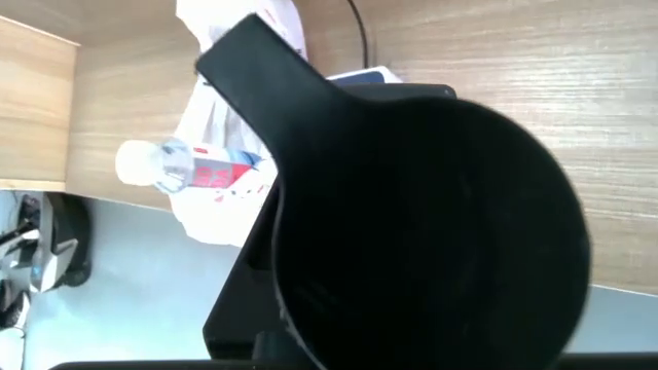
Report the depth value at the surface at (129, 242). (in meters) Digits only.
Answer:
1.654
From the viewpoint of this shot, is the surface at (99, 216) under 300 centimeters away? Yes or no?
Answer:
yes
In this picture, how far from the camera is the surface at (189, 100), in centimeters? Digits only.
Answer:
54.8
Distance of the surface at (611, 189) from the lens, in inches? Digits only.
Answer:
11.4
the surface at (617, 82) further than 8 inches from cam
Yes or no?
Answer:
yes
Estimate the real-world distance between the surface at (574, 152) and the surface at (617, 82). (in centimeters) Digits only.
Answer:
6.7
